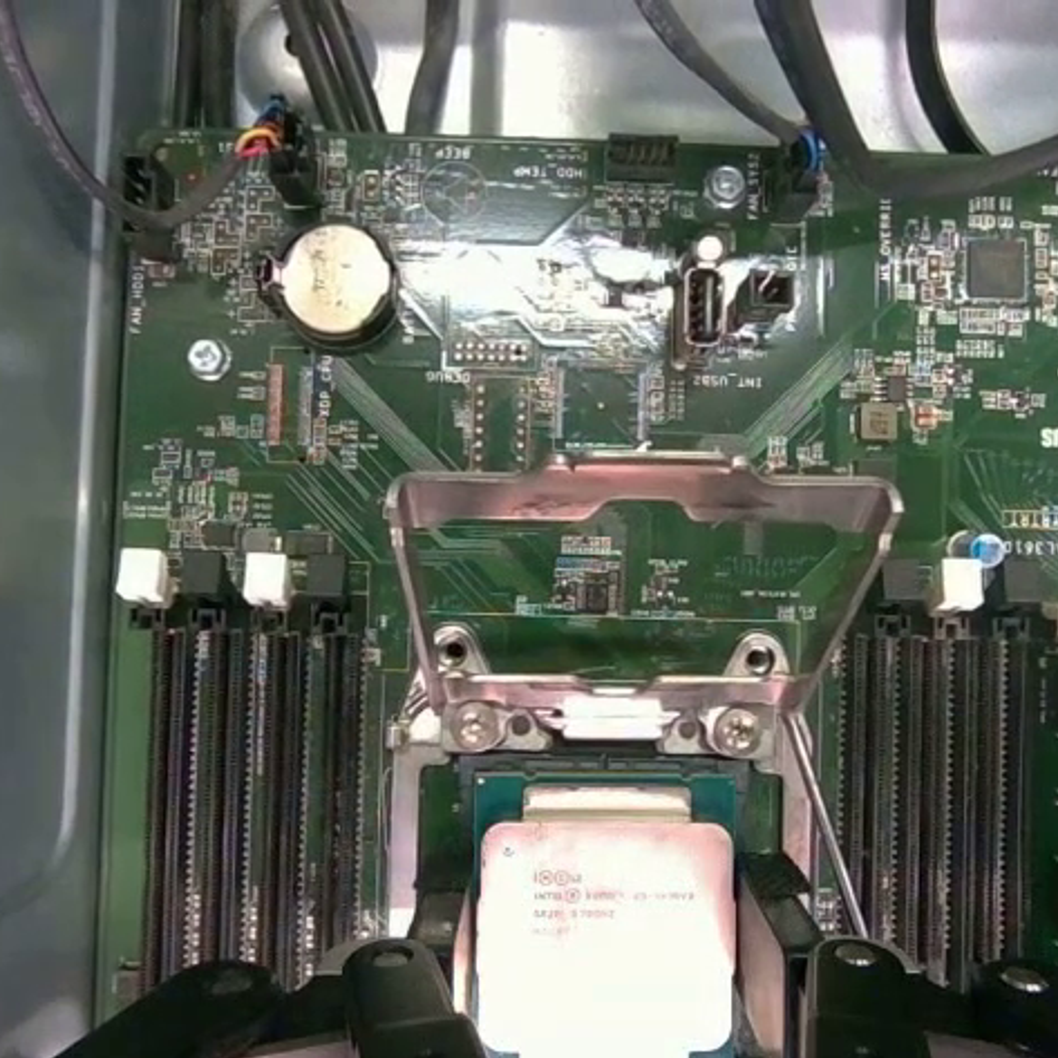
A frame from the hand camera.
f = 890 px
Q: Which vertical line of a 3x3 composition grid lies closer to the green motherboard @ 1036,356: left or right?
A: right
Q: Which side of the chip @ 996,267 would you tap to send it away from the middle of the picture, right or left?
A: left
